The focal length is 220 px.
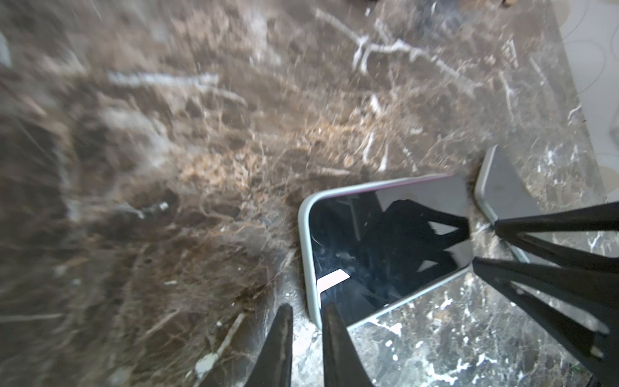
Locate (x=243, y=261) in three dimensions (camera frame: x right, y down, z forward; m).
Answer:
(-0.032, 0.033, 0.111)

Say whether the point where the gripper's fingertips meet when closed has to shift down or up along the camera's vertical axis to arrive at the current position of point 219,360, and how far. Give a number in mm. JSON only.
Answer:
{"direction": "down", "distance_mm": 22}

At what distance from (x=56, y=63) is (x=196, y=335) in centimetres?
12.4

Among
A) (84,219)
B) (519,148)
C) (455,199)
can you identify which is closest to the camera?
(84,219)

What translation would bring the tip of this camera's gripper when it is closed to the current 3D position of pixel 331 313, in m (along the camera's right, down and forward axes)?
(0.011, -0.007, -0.008)

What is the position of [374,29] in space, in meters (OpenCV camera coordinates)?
(0.056, -0.127, 0.179)

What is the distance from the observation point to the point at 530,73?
0.314 metres

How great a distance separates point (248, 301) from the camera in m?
0.110

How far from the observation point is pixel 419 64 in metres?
0.200

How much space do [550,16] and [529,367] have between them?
0.536 meters

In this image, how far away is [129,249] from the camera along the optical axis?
9.2cm

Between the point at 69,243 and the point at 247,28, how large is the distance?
0.132 m

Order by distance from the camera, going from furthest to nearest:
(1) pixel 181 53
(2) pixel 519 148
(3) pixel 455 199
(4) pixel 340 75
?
(2) pixel 519 148 → (3) pixel 455 199 → (4) pixel 340 75 → (1) pixel 181 53

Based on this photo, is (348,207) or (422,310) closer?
(348,207)

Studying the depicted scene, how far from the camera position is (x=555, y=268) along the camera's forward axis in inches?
4.82

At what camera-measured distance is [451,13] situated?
0.237 m

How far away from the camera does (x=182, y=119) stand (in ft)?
0.354

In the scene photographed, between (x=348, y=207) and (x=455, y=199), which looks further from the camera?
(x=455, y=199)

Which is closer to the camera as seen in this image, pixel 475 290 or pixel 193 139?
pixel 193 139

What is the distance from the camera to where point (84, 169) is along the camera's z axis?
8.9cm

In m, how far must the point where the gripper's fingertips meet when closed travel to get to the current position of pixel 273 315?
0.027

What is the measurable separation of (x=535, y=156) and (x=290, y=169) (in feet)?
1.141

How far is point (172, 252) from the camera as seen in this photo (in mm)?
99

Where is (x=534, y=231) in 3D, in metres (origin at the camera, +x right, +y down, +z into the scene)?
(0.166, 0.026, 0.158)

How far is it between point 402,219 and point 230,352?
0.405 ft

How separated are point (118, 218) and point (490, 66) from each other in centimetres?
37.7

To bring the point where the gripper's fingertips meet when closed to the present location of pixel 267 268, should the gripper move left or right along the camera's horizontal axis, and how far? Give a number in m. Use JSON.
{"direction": "left", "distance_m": 0.020}
